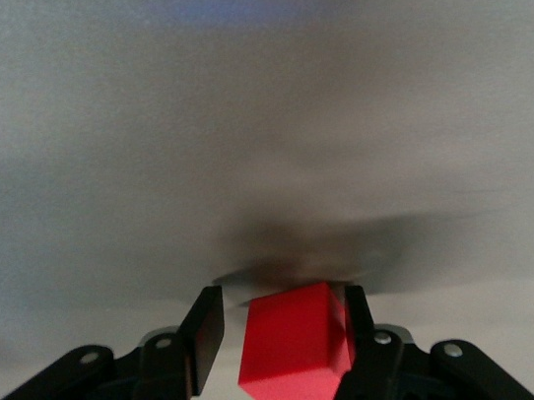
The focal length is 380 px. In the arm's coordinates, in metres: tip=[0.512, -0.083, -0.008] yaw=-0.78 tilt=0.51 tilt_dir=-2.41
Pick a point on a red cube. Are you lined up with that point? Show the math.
Red cube: at (292, 340)
Going straight down, the gripper lands at: (283, 303)
Gap right in the image: about 0.006 m
Gap up in the image: about 0.016 m (as if seen from straight overhead; perspective puts the point's pixel below the landing spot)
Image right, in the arm's axes = (cos(yaw), sin(yaw)) = (cos(-0.78), sin(-0.78)) = (0.711, -0.703)
Image up, in the arm's axes = (-sin(yaw), cos(yaw)) = (0.703, 0.711)
Move = gap right * image right + gap up * image up = 0.006 * (0.711, -0.703) + 0.016 * (0.703, 0.711) = (0.016, 0.007) m
New position = tip + move = (0.512, -0.083) + (0.016, 0.007) = (0.528, -0.076) m
Distance to move = sqrt(0.016^2 + 0.007^2) = 0.017 m
Lined up (within 0.02 m)? 0.017 < 0.02, so yes
